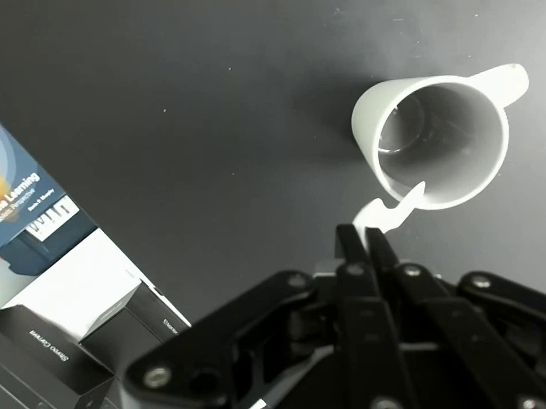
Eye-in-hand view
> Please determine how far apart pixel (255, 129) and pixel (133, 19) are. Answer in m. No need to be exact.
0.14 m
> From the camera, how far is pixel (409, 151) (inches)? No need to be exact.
15 in
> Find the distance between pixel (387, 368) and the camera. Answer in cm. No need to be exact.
8 cm
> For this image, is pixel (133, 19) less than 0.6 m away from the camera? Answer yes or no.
yes
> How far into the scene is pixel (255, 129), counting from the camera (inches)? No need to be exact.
15 in
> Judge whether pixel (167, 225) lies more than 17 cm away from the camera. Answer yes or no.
yes
